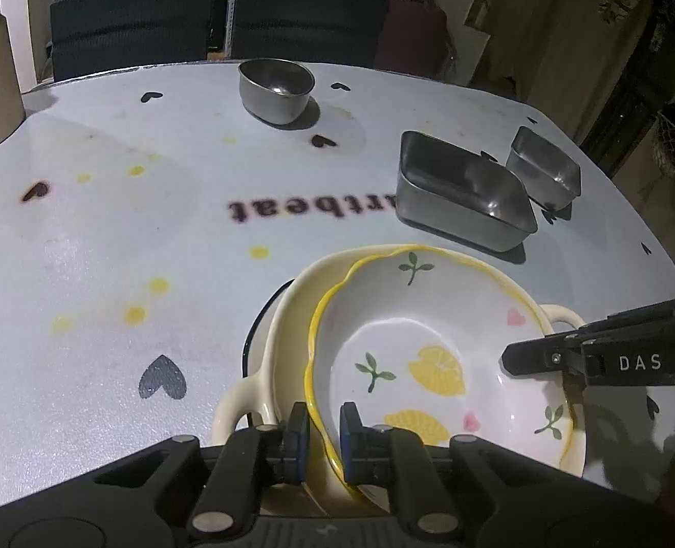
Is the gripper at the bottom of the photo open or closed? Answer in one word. Open
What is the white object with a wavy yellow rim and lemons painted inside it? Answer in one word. Bowl
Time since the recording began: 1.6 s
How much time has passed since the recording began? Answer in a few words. 1.6 seconds
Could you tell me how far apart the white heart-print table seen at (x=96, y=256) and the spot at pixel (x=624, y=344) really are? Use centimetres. 31.9 centimeters
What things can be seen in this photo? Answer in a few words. Stacked dishes, three metal containers, table, gripper, another robot arm's tip
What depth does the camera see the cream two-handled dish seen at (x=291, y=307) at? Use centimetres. 17.1 centimeters
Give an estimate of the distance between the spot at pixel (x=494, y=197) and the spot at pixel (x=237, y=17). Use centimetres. 72.0 centimeters
